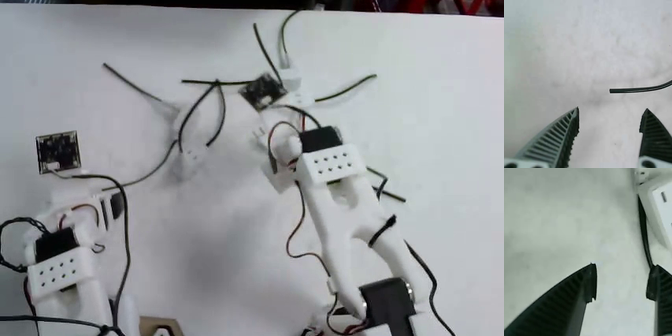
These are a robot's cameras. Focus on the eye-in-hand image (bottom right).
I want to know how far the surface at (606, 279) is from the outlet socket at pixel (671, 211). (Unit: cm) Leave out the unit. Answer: 7.1
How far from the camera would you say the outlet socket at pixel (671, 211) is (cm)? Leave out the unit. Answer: 14.6
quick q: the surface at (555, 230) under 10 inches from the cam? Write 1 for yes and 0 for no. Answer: 1
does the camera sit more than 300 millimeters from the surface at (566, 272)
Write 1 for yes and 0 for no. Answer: 0
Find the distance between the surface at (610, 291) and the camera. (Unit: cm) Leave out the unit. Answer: 18.4
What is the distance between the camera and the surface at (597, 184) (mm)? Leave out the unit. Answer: 167
